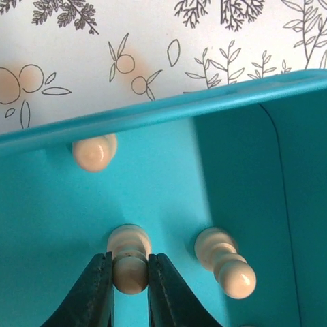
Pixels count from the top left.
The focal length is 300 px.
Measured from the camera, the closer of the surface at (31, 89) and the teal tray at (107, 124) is the teal tray at (107, 124).
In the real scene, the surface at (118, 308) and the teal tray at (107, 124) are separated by 9.4 centimetres, point to point.
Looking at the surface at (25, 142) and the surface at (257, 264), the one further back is the surface at (257, 264).
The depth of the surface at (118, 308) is 11.7 centimetres.
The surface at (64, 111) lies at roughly 10.2 centimetres from the camera.
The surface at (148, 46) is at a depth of 10.4 centimetres.
